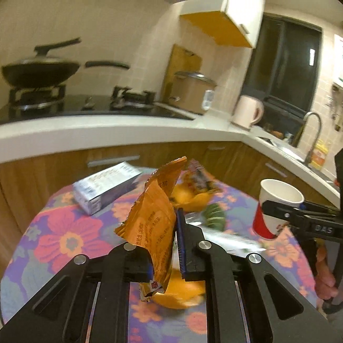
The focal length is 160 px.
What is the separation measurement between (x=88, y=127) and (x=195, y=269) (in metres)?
0.32

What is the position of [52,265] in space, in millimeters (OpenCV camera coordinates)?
(-163, 129, 150)

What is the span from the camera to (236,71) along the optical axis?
44.91 inches

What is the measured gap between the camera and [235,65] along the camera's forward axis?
3.618 feet

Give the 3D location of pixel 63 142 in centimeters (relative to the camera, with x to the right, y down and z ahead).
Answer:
(-21.5, -5.9, 27.0)

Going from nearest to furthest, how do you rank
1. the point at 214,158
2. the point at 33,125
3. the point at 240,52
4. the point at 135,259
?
the point at 135,259 → the point at 33,125 → the point at 214,158 → the point at 240,52

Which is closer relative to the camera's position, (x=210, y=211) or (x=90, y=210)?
(x=90, y=210)

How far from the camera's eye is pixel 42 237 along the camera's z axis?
0.578 feet

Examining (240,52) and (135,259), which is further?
(240,52)

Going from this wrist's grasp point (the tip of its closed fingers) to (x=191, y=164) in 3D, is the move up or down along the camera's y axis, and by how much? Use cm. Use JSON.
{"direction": "up", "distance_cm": 5.1}

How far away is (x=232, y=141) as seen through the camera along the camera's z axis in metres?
0.81

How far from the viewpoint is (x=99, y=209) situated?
26.3 centimetres

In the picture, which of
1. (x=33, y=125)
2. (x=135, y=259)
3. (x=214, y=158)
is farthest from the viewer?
(x=214, y=158)

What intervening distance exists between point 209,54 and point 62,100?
1.22 m

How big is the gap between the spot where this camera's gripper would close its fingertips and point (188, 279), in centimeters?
6.7

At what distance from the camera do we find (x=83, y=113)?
1.152 ft

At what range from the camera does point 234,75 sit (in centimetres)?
115.4

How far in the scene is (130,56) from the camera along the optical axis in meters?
0.75

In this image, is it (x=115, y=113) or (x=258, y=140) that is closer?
(x=115, y=113)

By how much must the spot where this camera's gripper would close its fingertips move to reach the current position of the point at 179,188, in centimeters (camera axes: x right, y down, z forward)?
(1.8, -0.4, 20.2)

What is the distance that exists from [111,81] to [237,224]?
0.91 m

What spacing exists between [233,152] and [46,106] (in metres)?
0.94

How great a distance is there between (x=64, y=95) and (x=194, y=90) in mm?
665

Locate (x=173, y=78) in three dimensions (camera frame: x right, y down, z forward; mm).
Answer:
(17, -564, 871)

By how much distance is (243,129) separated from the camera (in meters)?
1.02

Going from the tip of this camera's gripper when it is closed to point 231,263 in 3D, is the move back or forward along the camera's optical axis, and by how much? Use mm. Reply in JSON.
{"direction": "back", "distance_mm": 67}

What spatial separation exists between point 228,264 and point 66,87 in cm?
92.0
